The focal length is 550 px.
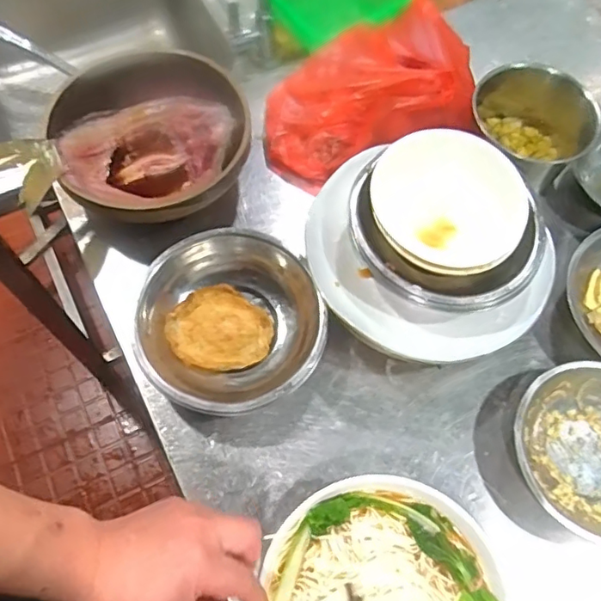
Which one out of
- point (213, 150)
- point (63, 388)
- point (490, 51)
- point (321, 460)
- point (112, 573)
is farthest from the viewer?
point (63, 388)

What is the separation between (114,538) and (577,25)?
90.5cm

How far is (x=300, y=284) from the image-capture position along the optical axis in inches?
22.64

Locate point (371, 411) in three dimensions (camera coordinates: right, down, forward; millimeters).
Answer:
(73, 113, 565)

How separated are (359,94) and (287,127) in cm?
9.5

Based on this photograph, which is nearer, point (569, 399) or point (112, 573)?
point (112, 573)

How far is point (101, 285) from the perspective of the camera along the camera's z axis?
0.626 m

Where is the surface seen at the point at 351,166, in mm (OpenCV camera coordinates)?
(54, -144, 597)

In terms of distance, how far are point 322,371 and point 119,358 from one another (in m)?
0.859

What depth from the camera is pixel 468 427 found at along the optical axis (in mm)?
566

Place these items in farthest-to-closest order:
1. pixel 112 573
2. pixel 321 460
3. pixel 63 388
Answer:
pixel 63 388 > pixel 321 460 > pixel 112 573

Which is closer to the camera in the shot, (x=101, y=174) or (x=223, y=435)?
(x=223, y=435)

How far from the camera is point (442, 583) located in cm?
45.1

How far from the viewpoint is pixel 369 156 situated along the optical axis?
1.919ft

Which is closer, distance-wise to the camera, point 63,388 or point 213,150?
point 213,150

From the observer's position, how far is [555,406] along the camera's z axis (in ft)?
1.852

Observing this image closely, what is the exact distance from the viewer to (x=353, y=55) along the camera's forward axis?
681 millimetres

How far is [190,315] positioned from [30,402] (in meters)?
0.995

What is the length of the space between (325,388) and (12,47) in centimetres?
81.0

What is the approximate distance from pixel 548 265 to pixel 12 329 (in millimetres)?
1329

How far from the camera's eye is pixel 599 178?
70.7cm

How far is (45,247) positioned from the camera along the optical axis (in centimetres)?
139.1

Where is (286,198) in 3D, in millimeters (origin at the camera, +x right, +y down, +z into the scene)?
(-23, -170, 923)
